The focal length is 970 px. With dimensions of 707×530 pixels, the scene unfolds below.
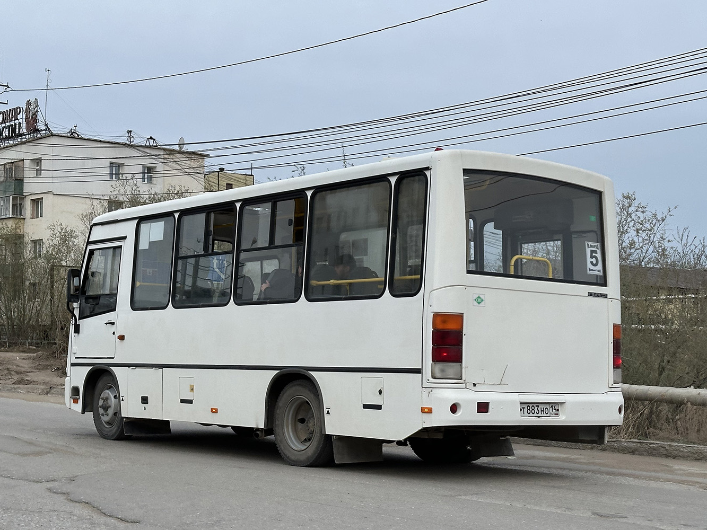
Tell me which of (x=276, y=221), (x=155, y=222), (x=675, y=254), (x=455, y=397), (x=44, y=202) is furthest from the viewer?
(x=44, y=202)

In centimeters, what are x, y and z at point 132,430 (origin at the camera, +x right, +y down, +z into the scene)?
(-290, 217, 1265)

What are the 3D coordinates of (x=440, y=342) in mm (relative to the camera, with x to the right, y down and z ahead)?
(759, 678, 8449)

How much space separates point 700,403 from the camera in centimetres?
1129

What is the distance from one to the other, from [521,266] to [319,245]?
6.72 ft

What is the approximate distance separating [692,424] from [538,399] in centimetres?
422

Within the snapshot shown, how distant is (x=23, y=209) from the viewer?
2379 inches

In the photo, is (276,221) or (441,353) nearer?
(441,353)

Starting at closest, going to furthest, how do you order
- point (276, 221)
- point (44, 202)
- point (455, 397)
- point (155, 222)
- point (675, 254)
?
point (455, 397) → point (276, 221) → point (155, 222) → point (675, 254) → point (44, 202)

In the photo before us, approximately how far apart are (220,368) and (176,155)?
57.0 m

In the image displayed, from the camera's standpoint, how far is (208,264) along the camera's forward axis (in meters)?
11.3

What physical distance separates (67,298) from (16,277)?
37.5m

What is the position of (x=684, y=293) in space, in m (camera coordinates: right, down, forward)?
(4.82, 0.41, 14.13)

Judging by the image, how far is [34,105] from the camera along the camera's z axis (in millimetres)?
61367

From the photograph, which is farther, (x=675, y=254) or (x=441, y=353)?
(x=675, y=254)

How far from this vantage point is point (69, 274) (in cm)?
1359

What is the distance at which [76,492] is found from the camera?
805 centimetres

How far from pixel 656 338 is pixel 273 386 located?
6.46 metres

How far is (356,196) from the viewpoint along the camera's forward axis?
31.1ft

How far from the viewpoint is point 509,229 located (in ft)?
29.9

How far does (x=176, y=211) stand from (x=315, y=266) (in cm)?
291

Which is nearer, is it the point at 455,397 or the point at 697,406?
the point at 455,397

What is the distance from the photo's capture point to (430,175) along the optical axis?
8.77m
